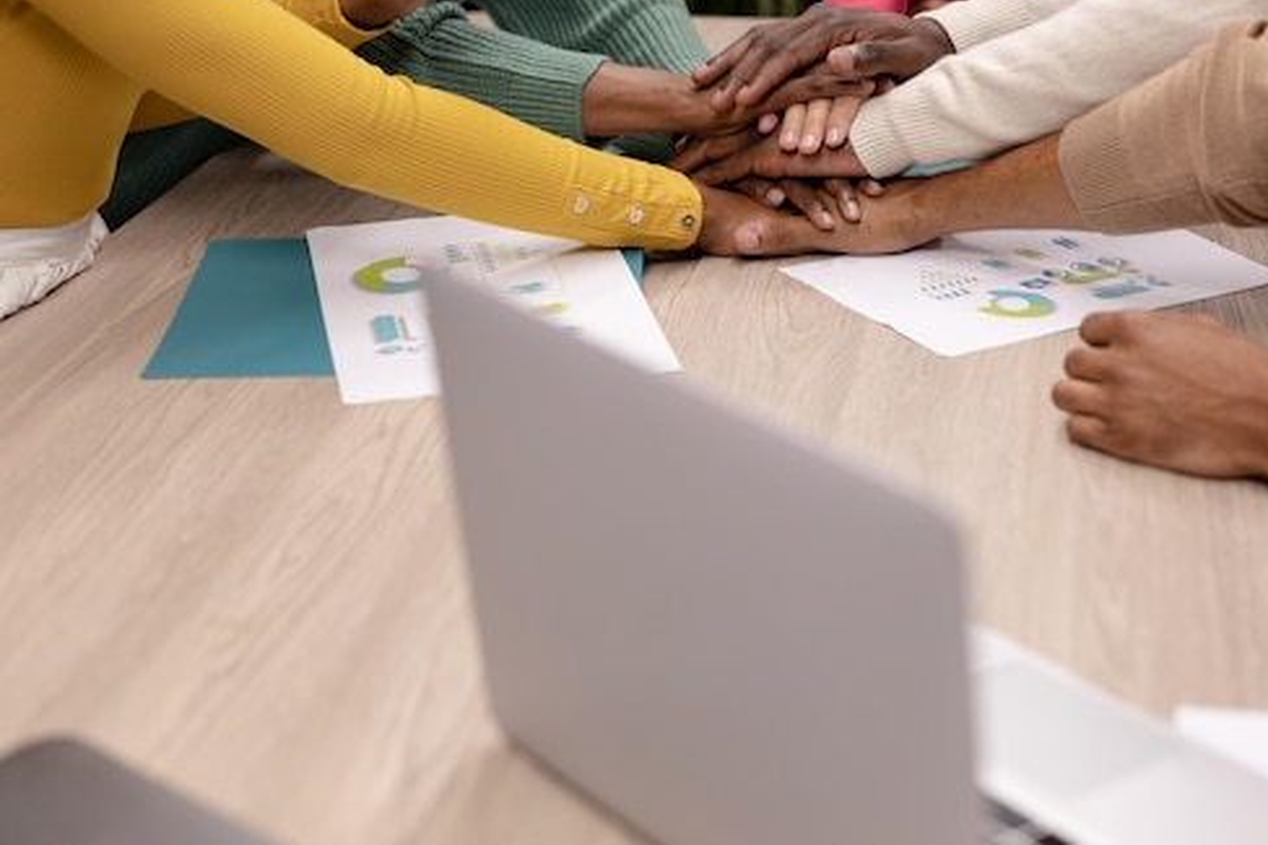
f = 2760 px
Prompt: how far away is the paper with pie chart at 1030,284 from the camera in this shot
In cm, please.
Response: 160 centimeters

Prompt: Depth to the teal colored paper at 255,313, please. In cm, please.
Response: 157 centimeters

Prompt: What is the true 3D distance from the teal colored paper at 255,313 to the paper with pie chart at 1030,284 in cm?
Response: 45 centimeters

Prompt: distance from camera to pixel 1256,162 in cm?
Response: 151 centimeters

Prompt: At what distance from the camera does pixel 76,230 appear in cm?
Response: 163 centimeters

